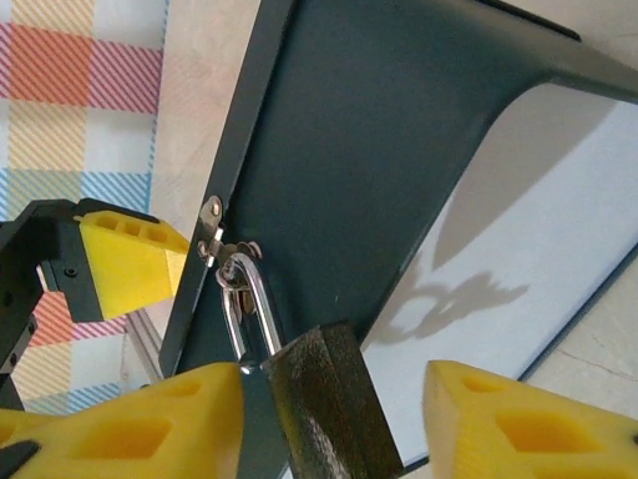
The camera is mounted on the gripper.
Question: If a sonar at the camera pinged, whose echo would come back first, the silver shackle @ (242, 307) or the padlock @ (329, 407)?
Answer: the padlock

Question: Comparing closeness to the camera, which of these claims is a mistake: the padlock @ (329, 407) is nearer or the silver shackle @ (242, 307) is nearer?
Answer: the silver shackle is nearer

